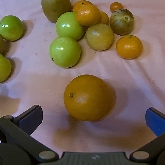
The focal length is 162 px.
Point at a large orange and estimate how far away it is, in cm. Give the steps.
Position in the image: (88, 97)
Edges: (88, 74), (88, 121)
Size in the image = 121 - 74 = 47 px
Real size ≈ 5.3 cm
Depth = focal length × real size / size in the image = 162 × 5.3 / 47 = 18.3 cm
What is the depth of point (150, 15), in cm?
28.5
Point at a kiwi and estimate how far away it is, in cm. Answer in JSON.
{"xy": [56, 5], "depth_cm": 25.7}
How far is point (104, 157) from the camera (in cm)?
5.5
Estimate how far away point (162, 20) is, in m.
0.278
